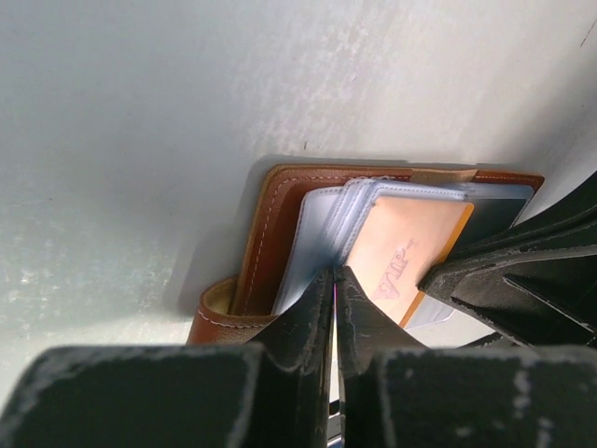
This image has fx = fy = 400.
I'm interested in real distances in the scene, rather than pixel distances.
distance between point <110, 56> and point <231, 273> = 2.8 in.
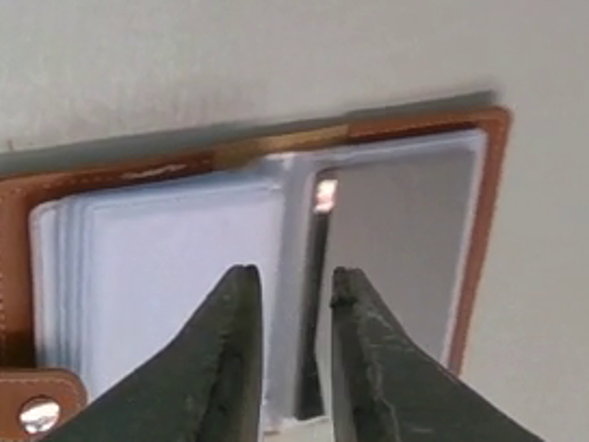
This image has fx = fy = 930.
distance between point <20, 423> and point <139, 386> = 5.8 in.
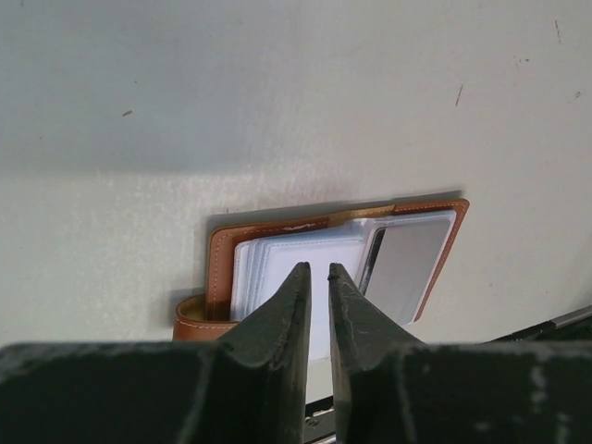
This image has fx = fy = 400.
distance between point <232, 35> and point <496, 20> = 5.0 in.
